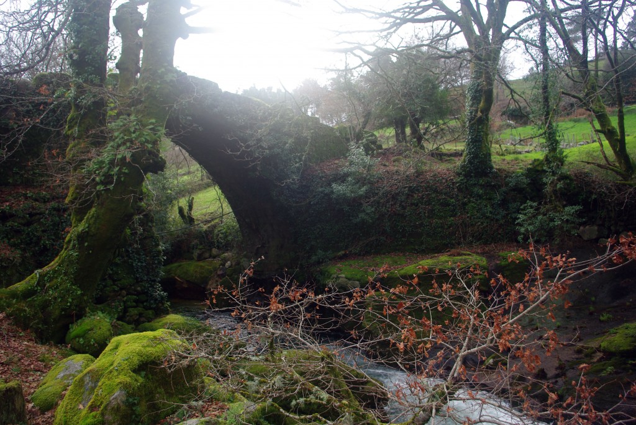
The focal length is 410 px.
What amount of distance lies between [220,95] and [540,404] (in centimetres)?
1123

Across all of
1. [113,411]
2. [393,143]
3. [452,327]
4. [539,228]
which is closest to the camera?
[113,411]

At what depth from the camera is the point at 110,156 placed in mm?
8031

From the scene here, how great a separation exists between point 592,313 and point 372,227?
683cm

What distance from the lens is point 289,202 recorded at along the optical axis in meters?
14.6

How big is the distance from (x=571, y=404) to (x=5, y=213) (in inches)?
491

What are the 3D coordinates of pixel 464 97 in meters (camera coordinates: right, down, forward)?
(5.31, -4.18, 14.84)

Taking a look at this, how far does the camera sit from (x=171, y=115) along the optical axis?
1095 centimetres

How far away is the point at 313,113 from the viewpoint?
17812 millimetres

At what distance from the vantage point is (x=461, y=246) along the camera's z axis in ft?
41.1

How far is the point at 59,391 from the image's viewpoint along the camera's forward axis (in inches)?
177

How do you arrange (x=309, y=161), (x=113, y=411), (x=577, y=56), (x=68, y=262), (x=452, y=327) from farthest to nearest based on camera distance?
(x=309, y=161)
(x=577, y=56)
(x=68, y=262)
(x=452, y=327)
(x=113, y=411)

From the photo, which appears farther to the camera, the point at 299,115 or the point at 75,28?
the point at 299,115

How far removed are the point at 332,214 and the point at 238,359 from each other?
30.9 ft

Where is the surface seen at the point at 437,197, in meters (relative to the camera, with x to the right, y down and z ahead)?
(3.88, -0.48, 13.34)

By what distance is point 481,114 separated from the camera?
41.5 ft

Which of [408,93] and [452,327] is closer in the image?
[452,327]

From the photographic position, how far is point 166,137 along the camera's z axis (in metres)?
9.28

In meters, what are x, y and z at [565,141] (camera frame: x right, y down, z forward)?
(10.76, -3.08, 17.84)

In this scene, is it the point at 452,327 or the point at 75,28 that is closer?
the point at 452,327

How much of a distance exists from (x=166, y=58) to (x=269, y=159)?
4897 millimetres

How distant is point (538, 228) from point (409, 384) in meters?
9.32

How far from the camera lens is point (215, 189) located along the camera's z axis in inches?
632
